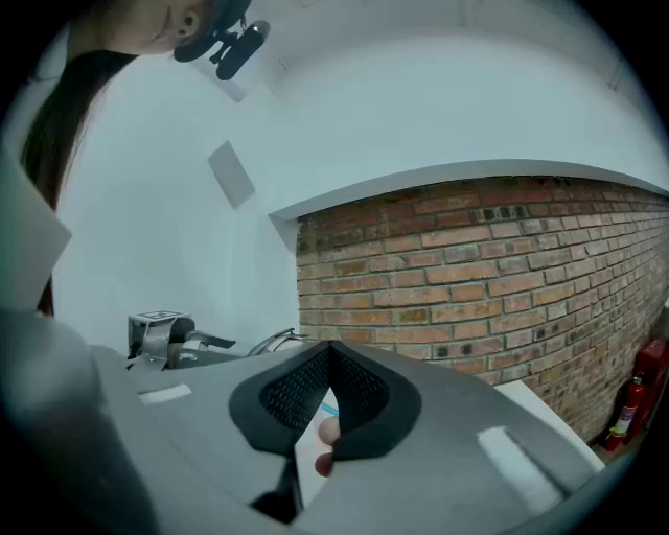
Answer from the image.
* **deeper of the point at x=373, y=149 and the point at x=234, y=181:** the point at x=234, y=181
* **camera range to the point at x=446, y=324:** 414 millimetres
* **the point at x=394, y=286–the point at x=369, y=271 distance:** 101 millimetres
